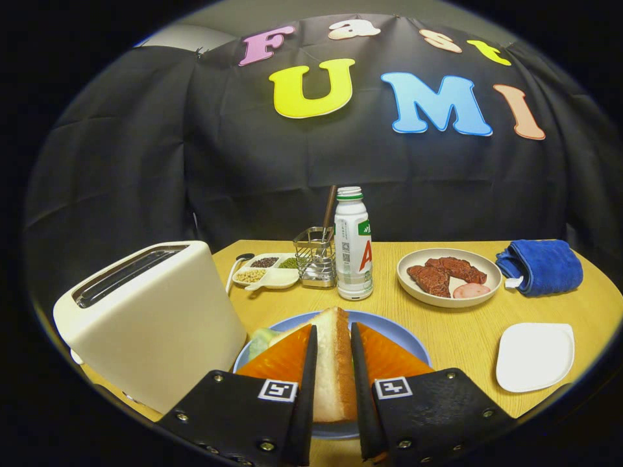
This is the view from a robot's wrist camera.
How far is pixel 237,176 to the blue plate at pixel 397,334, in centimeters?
I'd say 74.2 centimeters.
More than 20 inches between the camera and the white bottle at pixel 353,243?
no
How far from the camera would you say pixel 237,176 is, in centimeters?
It's roughly 72.6 centimeters from the lens.
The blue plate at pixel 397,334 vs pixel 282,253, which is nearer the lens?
The blue plate at pixel 397,334 sits closer.
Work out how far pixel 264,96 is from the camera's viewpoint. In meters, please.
Maybe 0.615 meters.
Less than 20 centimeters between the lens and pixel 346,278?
no
